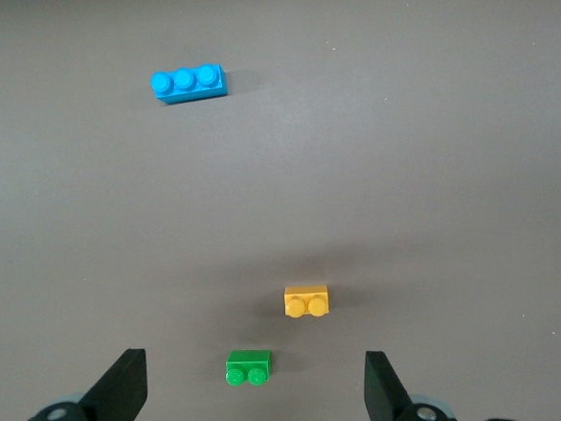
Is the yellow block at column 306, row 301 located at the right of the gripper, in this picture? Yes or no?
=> yes
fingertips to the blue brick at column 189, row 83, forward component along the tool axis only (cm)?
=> ~34.2 centimeters
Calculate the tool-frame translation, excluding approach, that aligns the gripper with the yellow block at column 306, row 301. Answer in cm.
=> 4.7 centimeters right, 8.9 centimeters down
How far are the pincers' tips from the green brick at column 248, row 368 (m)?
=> ~0.409 meters
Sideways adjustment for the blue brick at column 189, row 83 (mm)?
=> 111 millimeters left
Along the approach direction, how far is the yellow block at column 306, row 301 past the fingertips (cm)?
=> ~36.5 centimeters
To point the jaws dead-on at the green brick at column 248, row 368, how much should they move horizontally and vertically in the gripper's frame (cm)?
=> 3.7 centimeters left, 18.8 centimeters down
